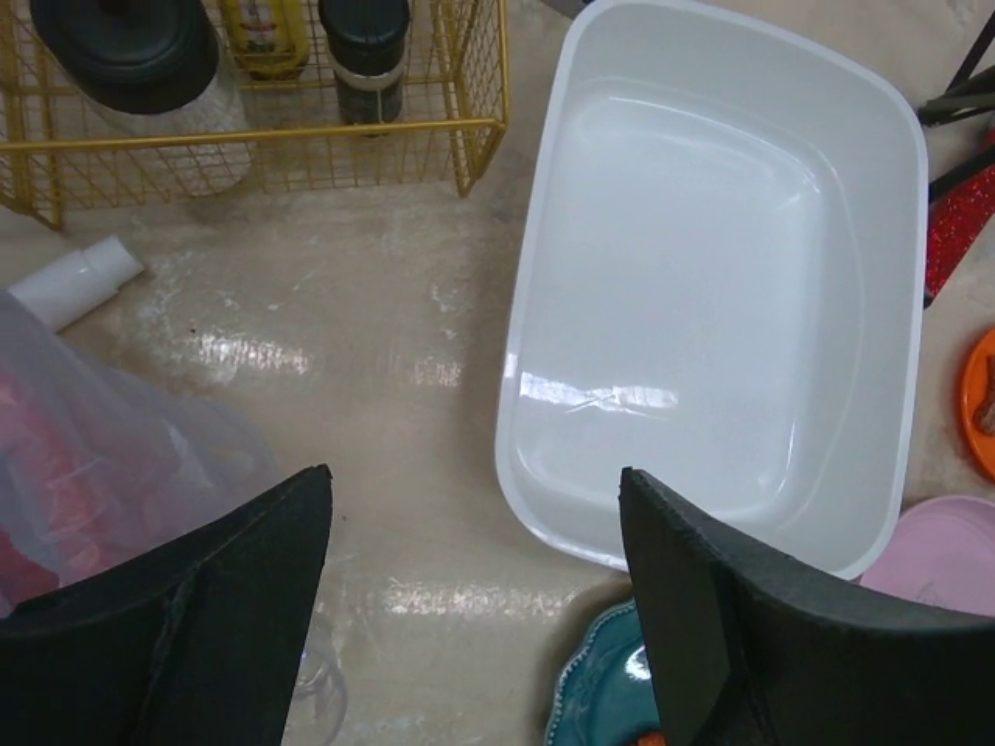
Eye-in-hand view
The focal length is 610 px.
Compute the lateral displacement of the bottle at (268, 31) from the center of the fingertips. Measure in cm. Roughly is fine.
Left 12 centimetres
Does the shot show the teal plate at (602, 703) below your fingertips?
Yes
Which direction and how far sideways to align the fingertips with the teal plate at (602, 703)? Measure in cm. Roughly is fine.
Right 7 centimetres
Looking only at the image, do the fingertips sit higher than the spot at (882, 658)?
Yes
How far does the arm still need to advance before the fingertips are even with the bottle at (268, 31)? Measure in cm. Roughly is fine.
Roughly 27 centimetres
